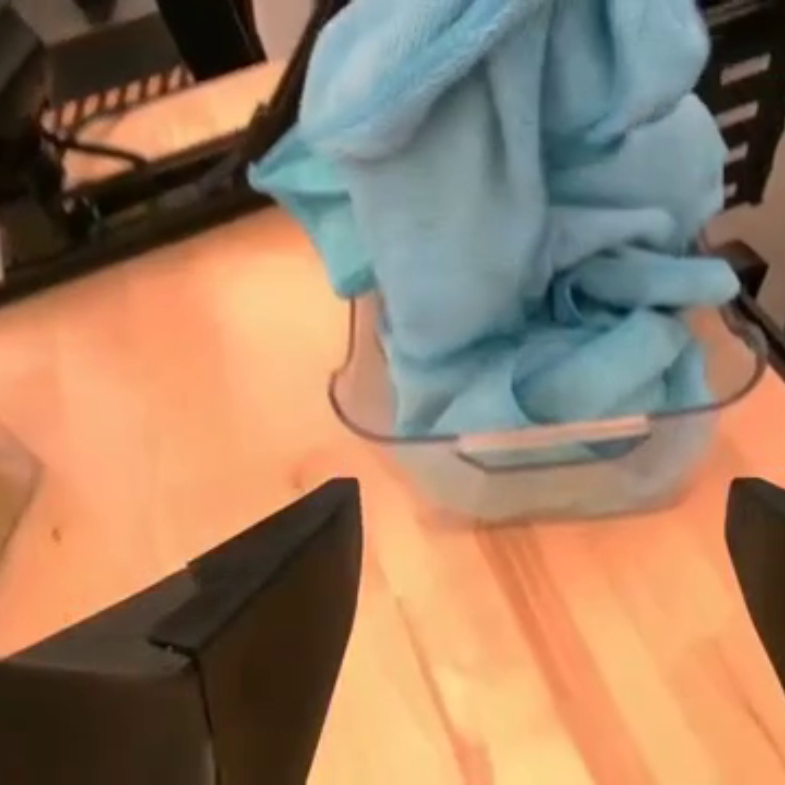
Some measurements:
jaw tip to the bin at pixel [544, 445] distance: 7 inches.
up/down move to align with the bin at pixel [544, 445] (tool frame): 2 inches down.
